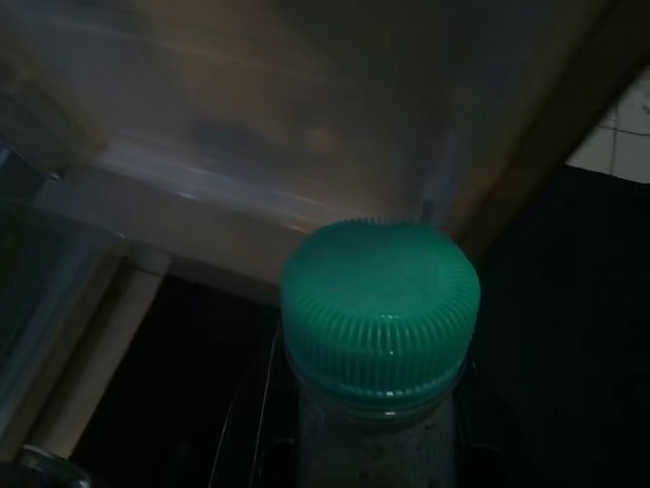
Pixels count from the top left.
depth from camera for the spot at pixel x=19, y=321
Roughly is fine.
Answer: 47cm
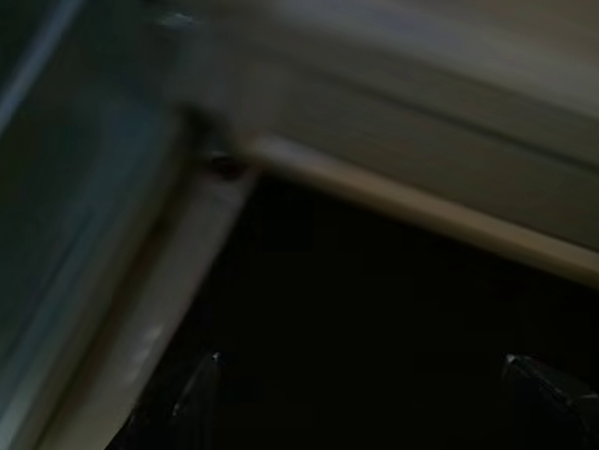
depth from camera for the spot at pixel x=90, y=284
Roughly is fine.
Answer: 58cm
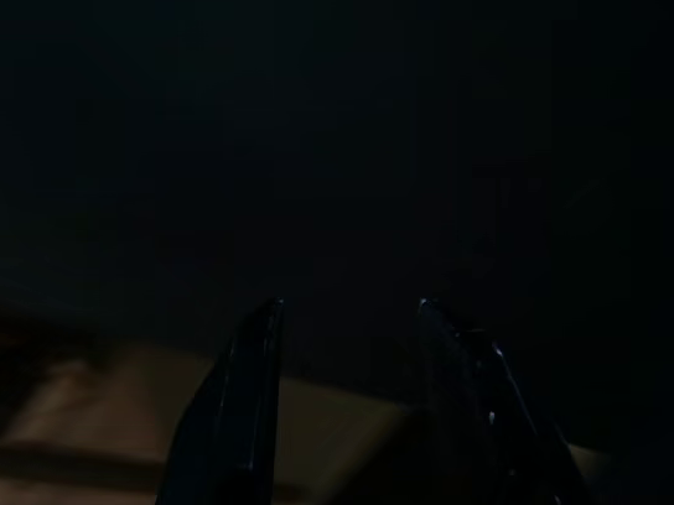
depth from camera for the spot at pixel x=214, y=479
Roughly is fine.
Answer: 7cm
